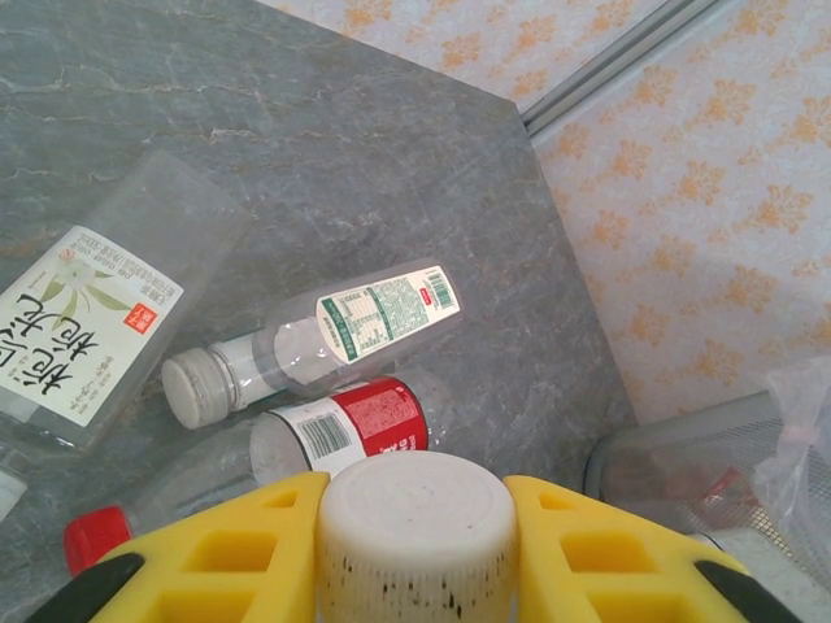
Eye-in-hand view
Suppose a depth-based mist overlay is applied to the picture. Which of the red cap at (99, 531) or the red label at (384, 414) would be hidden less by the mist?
the red cap
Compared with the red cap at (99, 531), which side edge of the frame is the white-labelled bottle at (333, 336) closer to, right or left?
right
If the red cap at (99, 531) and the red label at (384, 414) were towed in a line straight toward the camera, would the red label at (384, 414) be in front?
no
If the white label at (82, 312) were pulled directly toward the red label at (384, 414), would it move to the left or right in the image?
right
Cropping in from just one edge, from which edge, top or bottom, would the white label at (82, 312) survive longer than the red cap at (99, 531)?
bottom
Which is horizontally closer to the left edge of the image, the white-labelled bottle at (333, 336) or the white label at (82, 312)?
the white label
